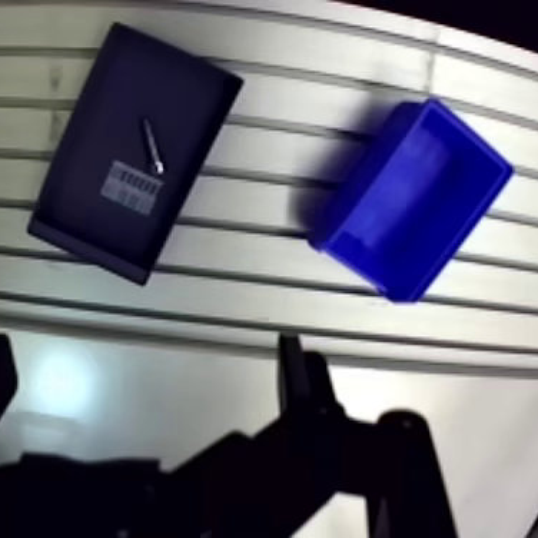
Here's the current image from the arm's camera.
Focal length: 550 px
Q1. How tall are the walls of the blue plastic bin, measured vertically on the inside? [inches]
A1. Approx. 3 inches.

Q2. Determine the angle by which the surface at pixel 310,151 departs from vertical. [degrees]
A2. Approx. 90 degrees.

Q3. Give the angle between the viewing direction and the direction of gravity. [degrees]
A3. Approx. 19 degrees.

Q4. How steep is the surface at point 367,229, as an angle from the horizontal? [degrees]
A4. Approx. 2 degrees.

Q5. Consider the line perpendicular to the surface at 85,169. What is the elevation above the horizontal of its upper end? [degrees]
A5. Approx. 90 degrees.

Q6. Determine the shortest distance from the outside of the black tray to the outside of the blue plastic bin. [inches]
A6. Approx. 4 inches.

